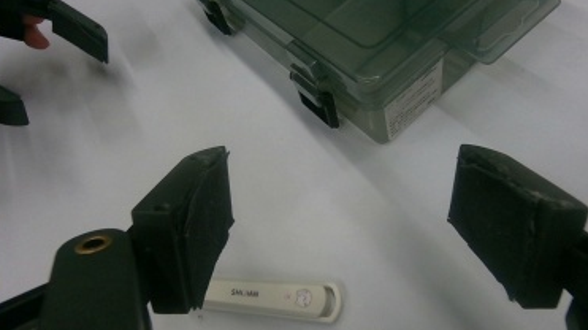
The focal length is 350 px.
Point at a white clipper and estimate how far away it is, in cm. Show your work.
Location: (308, 302)
Edges: (272, 314), (273, 283)
Apparent span = √((273 - 272)² + (314 - 283)²) = 31 px
Physical span ≈ 1.2 cm
Distance = focal length · physical span / apparent span = 350 · 1.2 / 31 = 13.5 cm
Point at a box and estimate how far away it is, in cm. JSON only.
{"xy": [376, 45], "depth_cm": 13.7}
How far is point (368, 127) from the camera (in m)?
0.162
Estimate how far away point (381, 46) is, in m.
0.136
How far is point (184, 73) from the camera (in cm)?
23.6
